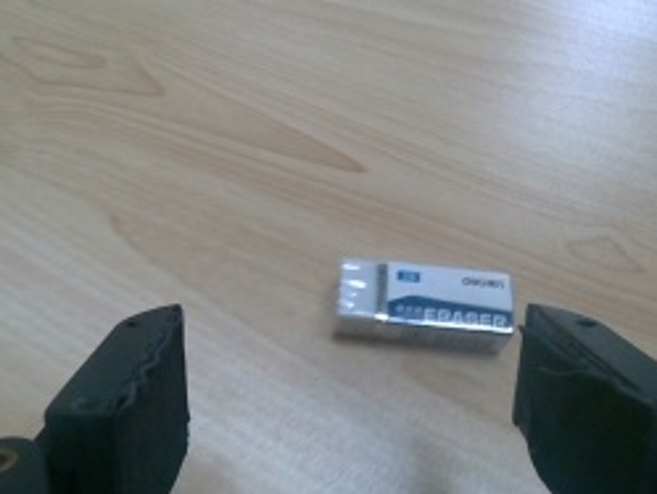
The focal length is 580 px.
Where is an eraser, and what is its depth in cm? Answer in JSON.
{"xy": [420, 305], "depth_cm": 14.3}
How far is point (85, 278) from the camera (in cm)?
15.4
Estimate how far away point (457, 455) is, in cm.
13.4
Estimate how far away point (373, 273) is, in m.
0.147
